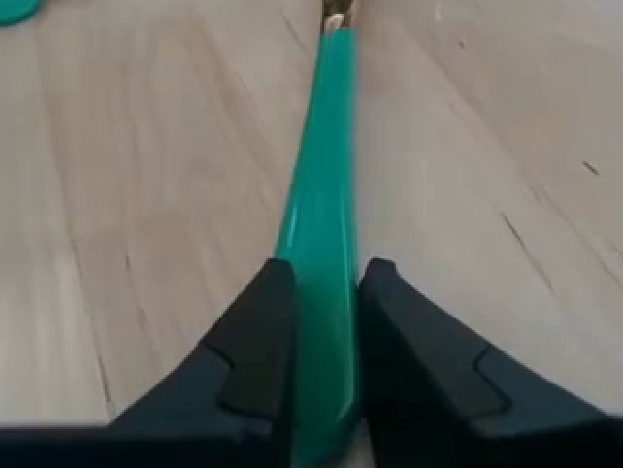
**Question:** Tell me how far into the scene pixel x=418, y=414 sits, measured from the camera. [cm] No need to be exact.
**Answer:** 8 cm or so.

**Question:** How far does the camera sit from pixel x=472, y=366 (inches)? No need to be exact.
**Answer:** Roughly 3 in.

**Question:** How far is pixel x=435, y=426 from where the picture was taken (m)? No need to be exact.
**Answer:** Roughly 0.07 m.

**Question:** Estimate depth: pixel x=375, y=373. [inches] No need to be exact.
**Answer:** 4 in.

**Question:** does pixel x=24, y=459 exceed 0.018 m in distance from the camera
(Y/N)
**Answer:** Y

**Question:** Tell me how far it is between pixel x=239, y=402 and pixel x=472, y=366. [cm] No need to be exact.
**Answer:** Somewhere around 3 cm.

